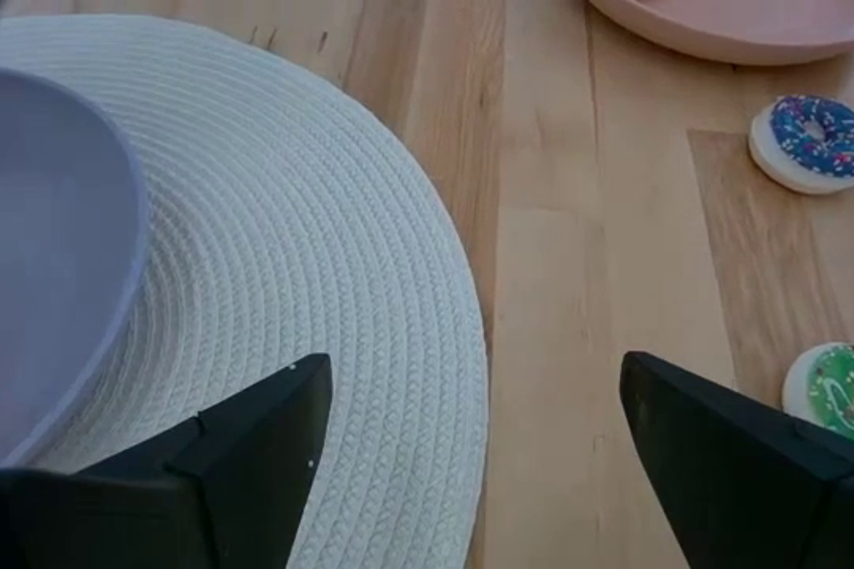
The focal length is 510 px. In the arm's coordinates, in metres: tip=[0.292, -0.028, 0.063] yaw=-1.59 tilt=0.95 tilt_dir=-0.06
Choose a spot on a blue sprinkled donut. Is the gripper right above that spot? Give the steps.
Blue sprinkled donut: pixel (838, 155)
Going straight down, the gripper lands at: (458, 457)
Error right in the image ≈ 0.160 m
Error up in the image ≈ 0.117 m
Image right, in the arm's axes = (cos(yaw), sin(yaw)) = (cos(-1.59), sin(-1.59)) = (-0.019, -1.000)
Image up, in the arm's axes = (-sin(yaw), cos(yaw)) = (1.000, -0.019)
Move = error right × image right + error up × image up = 0.160 × (-0.019, -1.000) + 0.117 × (1.000, -0.019) = (0.114, -0.162) m
Target = tip + move = (0.292, -0.028) + (0.114, -0.162) = (0.406, -0.190) m
Length of the move = √(0.114² + (-0.162)²) = 0.198 m
Lined up (within 0.02 m)? 0.198 ≥ 0.02, so no
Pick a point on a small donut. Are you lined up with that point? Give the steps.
Small donut: pixel (812, 136)
Going straight down, the gripper lands at: (458, 457)
Error right in the image ≈ 0.153 m
Error up in the image ≈ 0.128 m
Image right, in the arm's axes = (cos(yaw), sin(yaw)) = (cos(-1.59), sin(-1.59)) = (-0.019, -1.000)
Image up, in the arm's axes = (-sin(yaw), cos(yaw)) = (1.000, -0.019)
Move = error right × image right + error up × image up = 0.153 × (-0.019, -1.000) + 0.128 × (1.000, -0.019) = (0.125, -0.155) m
Target = tip + move = (0.292, -0.028) + (0.125, -0.155) = (0.417, -0.183) m
Length of the move = √(0.125² + (-0.155)²) = 0.199 m
Lined up (within 0.02 m)? 0.199 ≥ 0.02, so no
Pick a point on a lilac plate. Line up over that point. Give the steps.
Lilac plate: pixel (35, 190)
Going straight down, the gripper lands at: (458, 457)
Error right in the image ≈ -0.162 m
Error up in the image ≈ 0.097 m
Image right, in the arm's axes = (cos(yaw), sin(yaw)) = (cos(-1.59), sin(-1.59)) = (-0.019, -1.000)
Image up, in the arm's axes = (-sin(yaw), cos(yaw)) = (1.000, -0.019)
Move = error right × image right + error up × image up = -0.162 × (-0.019, -1.000) + 0.097 × (1.000, -0.019) = (0.100, 0.160) m
Target = tip + move = (0.292, -0.028) + (0.100, 0.160) = (0.392, 0.132) m
Length of the move = √(0.100² + 0.160²) = 0.189 m
Already lined up (within 0.02 m)? 0.189 ≥ 0.02, so no
